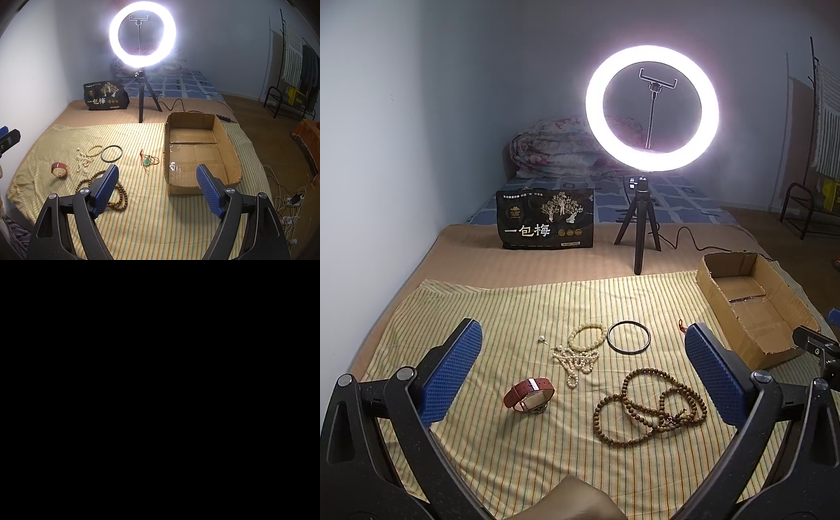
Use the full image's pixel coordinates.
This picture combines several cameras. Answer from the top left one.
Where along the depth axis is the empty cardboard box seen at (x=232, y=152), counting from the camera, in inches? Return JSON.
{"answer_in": 10.7}
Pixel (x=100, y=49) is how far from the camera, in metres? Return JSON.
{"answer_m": 0.872}
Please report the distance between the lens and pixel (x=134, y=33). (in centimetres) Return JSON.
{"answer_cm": 33.5}
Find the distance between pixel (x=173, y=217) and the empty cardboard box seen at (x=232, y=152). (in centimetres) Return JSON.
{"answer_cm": 21.1}
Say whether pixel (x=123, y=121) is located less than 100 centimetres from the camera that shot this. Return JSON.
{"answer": true}
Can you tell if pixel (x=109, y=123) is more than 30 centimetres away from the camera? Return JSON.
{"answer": true}
